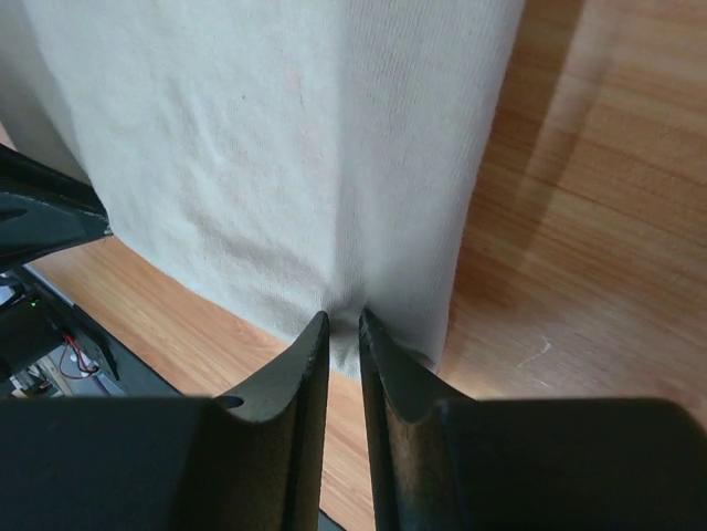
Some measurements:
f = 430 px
The lateral move that lines the hand up with the cloth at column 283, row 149 is 18 mm left.
The remaining forward travel before the fingers are even with the cloth is 23 mm.
